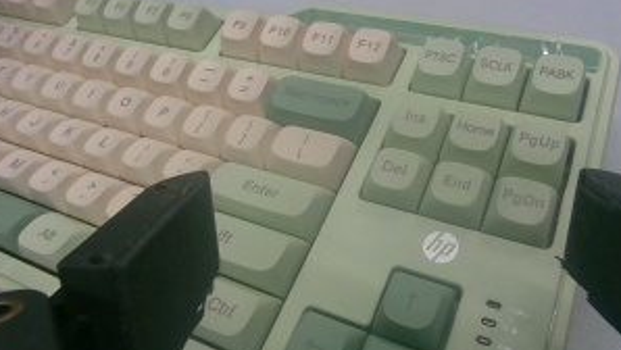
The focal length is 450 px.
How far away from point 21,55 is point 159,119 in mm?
94

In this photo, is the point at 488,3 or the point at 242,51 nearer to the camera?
the point at 242,51

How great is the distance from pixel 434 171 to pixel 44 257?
12.3cm

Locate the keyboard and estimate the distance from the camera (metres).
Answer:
(440,248), 0.124 metres

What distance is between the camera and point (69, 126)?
18.6cm

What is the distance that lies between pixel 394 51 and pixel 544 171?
70 mm

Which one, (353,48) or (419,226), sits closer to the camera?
(419,226)

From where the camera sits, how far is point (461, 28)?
17.0cm

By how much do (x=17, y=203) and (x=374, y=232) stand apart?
0.13 m

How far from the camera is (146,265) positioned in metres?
0.07

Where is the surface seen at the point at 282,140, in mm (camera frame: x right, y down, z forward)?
(-9, -11, 154)

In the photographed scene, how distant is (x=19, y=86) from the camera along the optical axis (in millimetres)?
209

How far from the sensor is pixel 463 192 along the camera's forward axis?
126 mm

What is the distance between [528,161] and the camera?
12.4cm

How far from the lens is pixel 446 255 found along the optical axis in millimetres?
123

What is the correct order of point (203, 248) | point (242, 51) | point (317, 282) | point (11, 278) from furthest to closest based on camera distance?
point (242, 51) → point (11, 278) → point (317, 282) → point (203, 248)

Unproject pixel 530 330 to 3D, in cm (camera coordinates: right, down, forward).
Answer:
(5.5, 3.9, 10.7)

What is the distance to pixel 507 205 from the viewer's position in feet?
0.40
